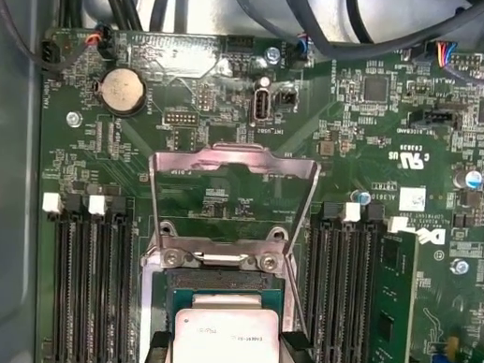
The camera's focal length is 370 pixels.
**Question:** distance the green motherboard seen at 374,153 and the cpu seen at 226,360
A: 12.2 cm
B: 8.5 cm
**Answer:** A

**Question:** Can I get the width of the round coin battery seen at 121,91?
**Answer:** 2.2 cm

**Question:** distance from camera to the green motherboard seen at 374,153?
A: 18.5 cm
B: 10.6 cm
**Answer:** A

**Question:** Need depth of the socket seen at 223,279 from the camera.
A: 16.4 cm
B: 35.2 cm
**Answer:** A

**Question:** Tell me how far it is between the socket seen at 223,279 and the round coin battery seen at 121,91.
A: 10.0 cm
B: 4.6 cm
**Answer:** A

